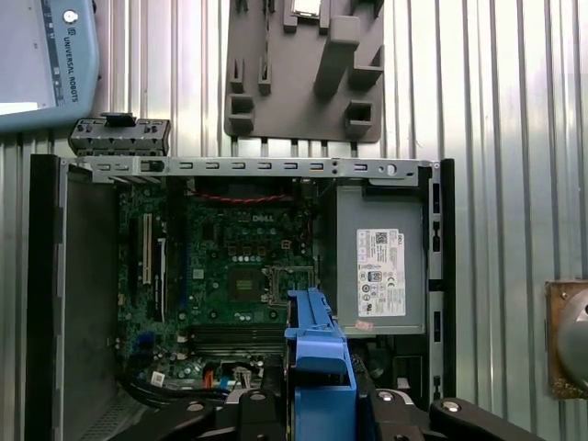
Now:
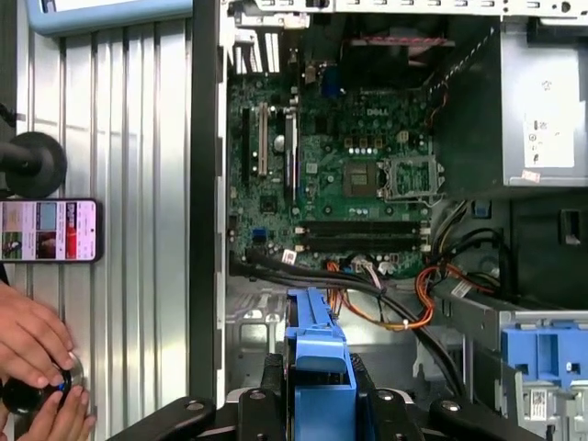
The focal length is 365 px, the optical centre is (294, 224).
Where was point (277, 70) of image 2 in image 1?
[159, 182]
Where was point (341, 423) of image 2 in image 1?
moved
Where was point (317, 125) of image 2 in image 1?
[204, 231]
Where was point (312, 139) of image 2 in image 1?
[199, 245]
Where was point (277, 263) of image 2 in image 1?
[147, 384]
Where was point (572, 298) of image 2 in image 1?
hidden
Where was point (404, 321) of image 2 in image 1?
out of view
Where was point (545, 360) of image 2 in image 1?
out of view
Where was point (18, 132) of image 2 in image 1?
out of view
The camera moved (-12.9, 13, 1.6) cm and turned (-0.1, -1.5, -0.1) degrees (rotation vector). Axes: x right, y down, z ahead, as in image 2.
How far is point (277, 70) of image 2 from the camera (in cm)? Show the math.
Match in image 1: (159, 182)
Lens distortion: small
With the camera's turn undone = (159, 182) rotated by (0.1, 1.5, 0.1) degrees = (170, 182)
Disparity in y = 182 - 70 = 112 px
Pixels from centre = 182 - 224 = -42 px
Depth = (focal length * move down - pixels from centre * move ahead) / disparity = (365 * 13 - (-42) * 1.6) / 112 = (4745 - (-67.2)) / 112 = 4812.2 / 112 = 43.0 cm
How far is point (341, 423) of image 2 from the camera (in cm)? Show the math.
Match in image 1: it moved, so can't triangulate
Estimated depth ≈ 12.3 cm
